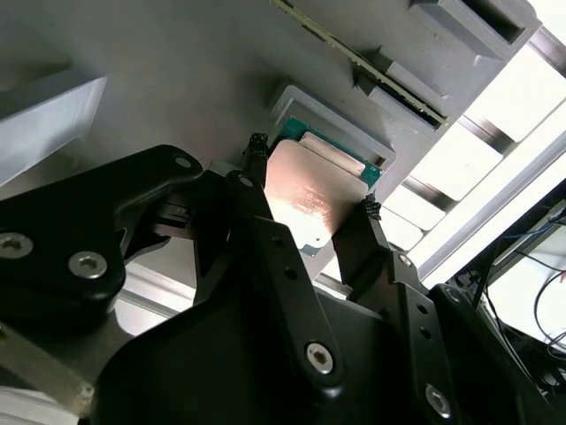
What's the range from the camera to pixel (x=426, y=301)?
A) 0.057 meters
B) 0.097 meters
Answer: B
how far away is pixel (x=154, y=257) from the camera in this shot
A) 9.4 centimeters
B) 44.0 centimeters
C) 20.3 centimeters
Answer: C
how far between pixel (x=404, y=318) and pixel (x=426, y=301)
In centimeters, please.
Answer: 1.5 centimeters.
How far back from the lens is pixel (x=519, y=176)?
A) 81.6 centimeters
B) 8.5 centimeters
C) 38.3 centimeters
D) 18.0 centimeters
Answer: D
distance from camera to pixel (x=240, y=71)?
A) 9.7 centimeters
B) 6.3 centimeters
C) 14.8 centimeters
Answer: C
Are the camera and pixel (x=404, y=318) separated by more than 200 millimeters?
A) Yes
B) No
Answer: B
